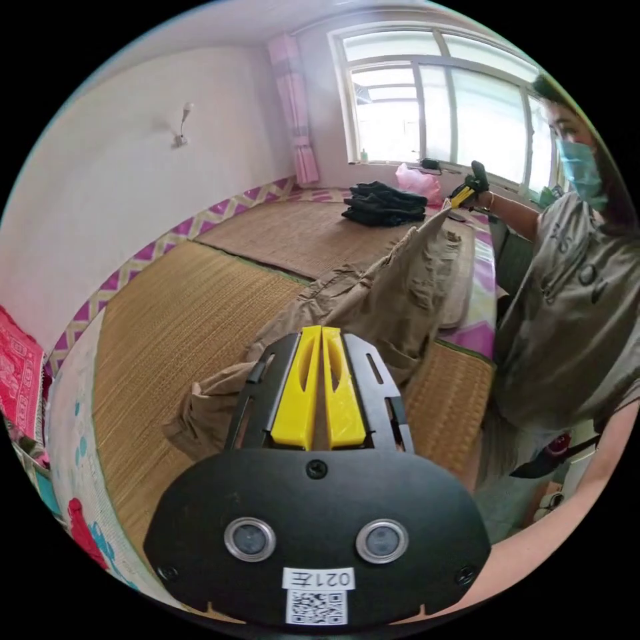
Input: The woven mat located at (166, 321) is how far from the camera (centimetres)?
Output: 82
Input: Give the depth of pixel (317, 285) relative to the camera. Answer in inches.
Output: 32
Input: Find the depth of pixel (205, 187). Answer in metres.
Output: 1.76
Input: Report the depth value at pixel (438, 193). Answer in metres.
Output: 1.50
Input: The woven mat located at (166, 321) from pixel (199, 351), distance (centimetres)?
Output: 42
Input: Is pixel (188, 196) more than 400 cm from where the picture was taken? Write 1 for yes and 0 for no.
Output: 0
